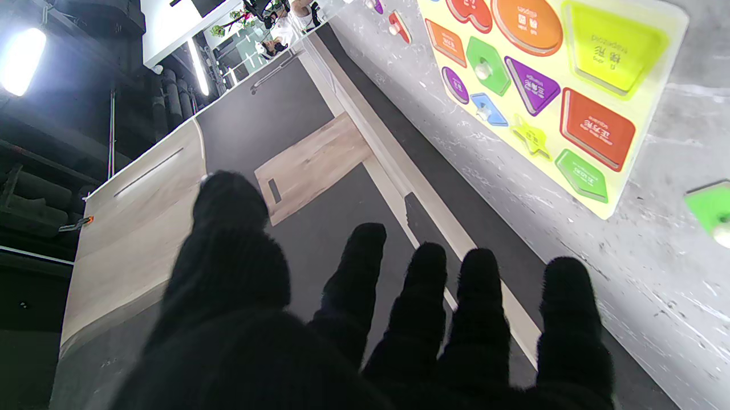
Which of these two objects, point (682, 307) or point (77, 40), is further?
point (77, 40)

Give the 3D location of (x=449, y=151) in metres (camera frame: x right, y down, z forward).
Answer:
(0.127, -0.076, 0.479)

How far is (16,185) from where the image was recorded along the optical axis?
2158mm

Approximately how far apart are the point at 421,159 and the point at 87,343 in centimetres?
97.7

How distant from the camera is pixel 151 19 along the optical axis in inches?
128.80

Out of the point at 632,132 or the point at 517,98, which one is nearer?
the point at 632,132

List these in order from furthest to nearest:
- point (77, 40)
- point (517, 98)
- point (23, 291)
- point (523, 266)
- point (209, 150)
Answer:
point (77, 40) → point (23, 291) → point (209, 150) → point (523, 266) → point (517, 98)

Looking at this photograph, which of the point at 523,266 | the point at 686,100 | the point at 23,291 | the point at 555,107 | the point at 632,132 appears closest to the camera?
the point at 686,100

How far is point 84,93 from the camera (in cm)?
266.1

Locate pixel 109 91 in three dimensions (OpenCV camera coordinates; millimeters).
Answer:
(-2390, -1015, 2846)

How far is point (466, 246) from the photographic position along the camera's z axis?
56.6cm

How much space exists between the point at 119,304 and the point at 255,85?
30.83 inches

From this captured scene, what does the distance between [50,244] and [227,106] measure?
2.313m

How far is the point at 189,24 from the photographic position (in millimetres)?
3089

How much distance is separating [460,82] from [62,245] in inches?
125.72

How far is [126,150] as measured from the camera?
2.871 m

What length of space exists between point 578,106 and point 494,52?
76 mm

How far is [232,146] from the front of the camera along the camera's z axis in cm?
97.6

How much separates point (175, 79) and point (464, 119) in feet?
13.161

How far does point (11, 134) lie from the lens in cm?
219.8

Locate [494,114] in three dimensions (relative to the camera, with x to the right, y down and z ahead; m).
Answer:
(0.118, -0.081, 0.290)

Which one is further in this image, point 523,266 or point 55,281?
point 55,281

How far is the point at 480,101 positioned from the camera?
0.298m
